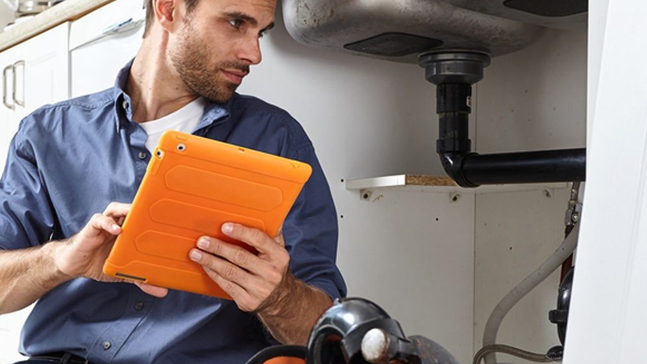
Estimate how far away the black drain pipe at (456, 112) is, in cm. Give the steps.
Edge pixels: (436, 149), (585, 149)
Real size ≈ 27.0 cm
Size in the image = 585 − 436 = 149 px
Focal length ≈ 960 px
Depth = focal length × real size / size in the image = 960 × 27.0 / 149 = 174.0 cm
